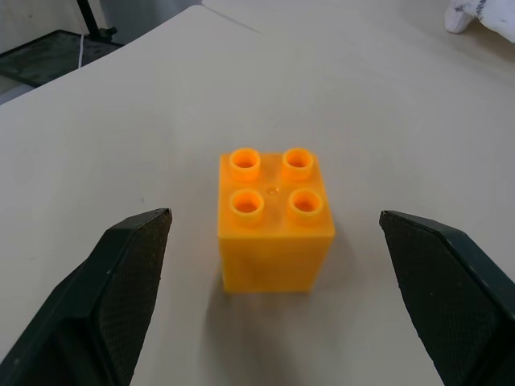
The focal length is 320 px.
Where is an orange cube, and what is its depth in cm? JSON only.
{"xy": [273, 221], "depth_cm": 9.3}
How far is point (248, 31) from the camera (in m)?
0.262
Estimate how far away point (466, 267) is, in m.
0.064
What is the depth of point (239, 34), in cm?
25.7
